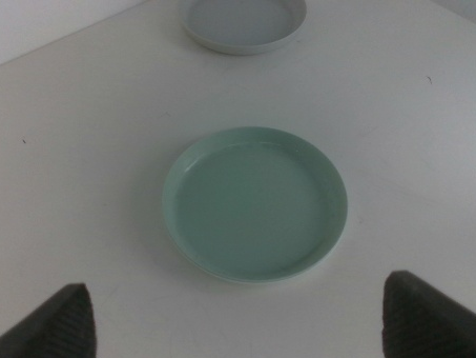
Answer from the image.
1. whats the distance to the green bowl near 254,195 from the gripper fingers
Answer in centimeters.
37.2 cm
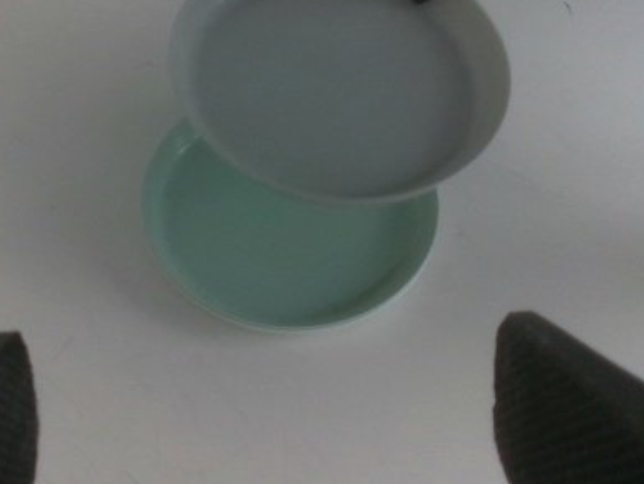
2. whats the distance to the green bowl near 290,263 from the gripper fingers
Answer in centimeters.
34.3 cm
